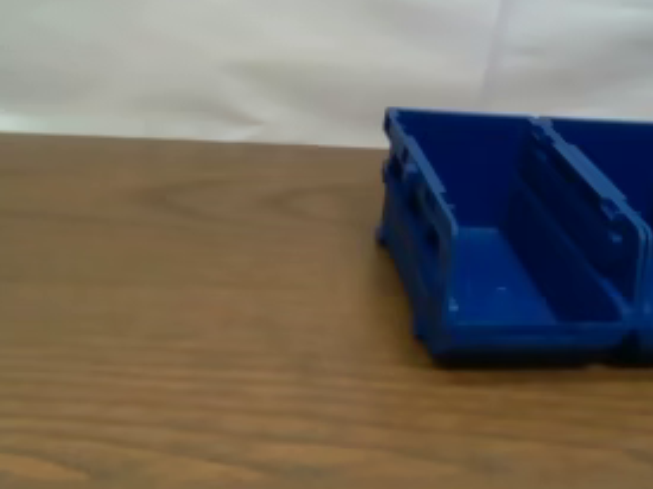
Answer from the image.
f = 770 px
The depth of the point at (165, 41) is 571 mm.
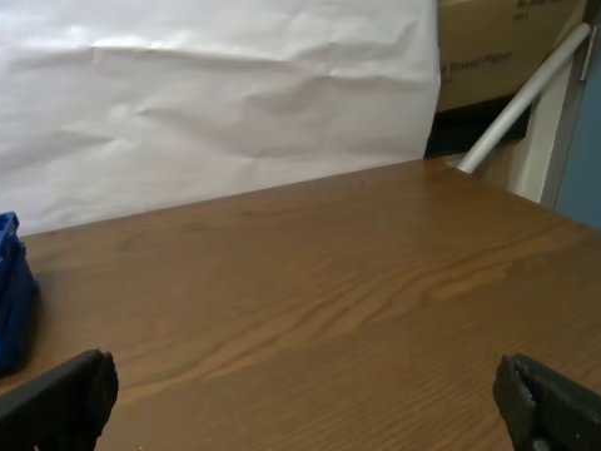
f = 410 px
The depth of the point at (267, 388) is 310 mm.
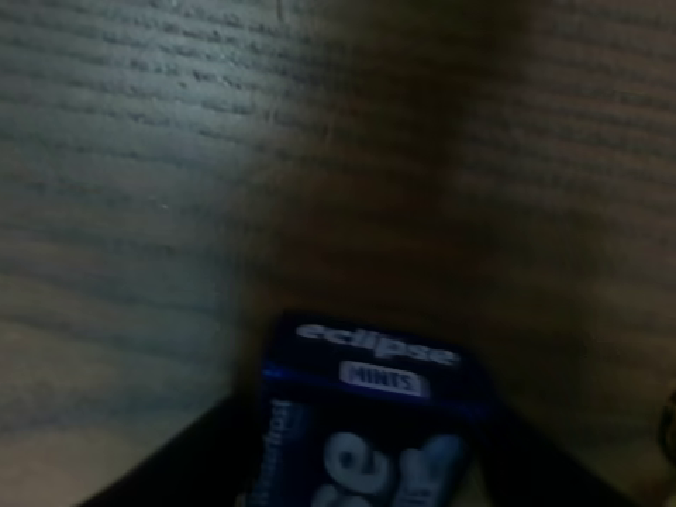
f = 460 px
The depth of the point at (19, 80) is 81 mm.
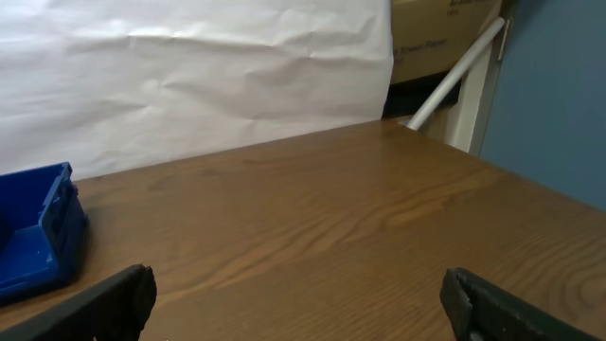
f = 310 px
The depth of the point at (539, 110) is 728 mm.
